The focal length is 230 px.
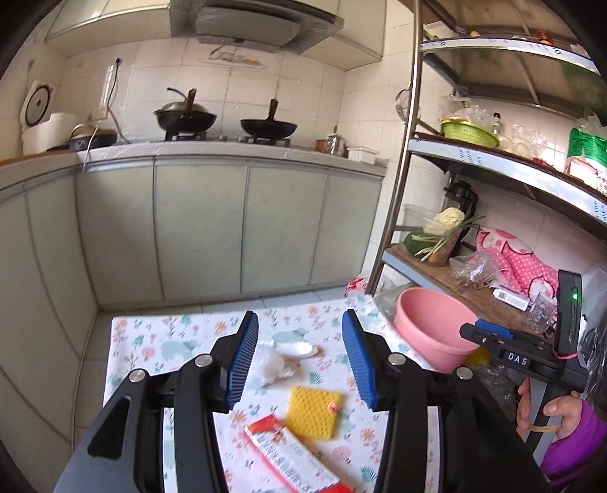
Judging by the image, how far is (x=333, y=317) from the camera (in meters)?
0.438

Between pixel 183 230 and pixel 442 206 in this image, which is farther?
pixel 183 230

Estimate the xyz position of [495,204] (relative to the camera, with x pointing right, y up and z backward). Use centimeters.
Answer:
(77.2, 21.5, -68.3)

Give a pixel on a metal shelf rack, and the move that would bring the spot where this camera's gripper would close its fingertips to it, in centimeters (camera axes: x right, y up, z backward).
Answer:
(399, 189), offset (31.8, 25.9, -56.9)

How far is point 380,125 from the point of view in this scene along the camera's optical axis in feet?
3.944

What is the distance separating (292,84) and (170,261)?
4.439 feet

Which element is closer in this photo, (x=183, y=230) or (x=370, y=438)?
(x=370, y=438)

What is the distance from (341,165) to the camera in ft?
3.560

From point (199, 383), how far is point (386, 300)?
78.6 centimetres

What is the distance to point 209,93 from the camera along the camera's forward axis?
1.090 meters

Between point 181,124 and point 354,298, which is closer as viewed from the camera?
point 354,298

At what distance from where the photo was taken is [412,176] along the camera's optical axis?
3.490ft

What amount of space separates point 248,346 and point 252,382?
0.747 feet

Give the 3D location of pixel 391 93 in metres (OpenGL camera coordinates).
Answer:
(0.533, 0.985, -1.075)

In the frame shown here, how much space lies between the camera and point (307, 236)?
118.6 centimetres

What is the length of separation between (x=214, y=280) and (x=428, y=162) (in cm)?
119.3

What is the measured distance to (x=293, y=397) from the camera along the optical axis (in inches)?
10.27

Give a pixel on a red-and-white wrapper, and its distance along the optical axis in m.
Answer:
(292, 457), 0.173 m

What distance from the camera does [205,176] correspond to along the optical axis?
840mm

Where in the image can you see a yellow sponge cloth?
[313, 411]
